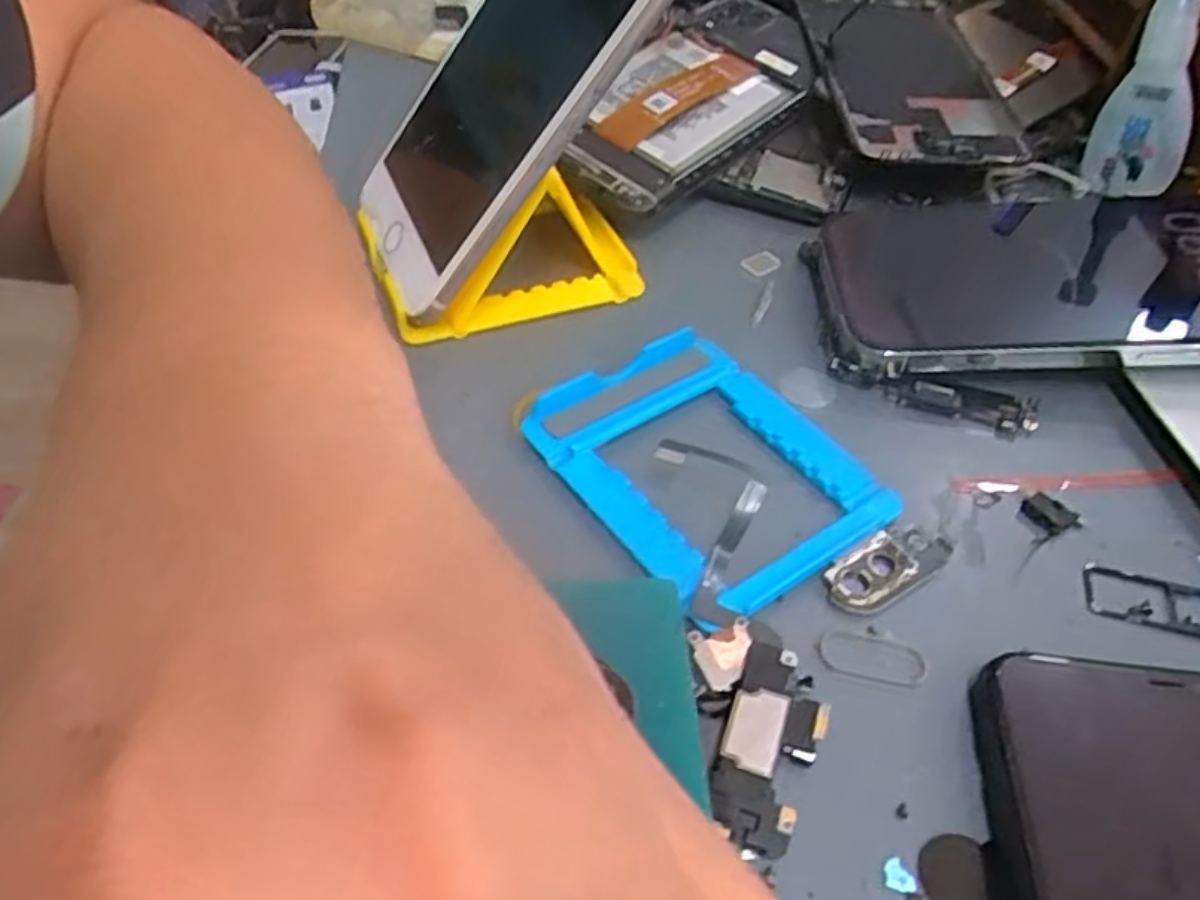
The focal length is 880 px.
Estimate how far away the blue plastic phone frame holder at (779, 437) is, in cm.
23.5
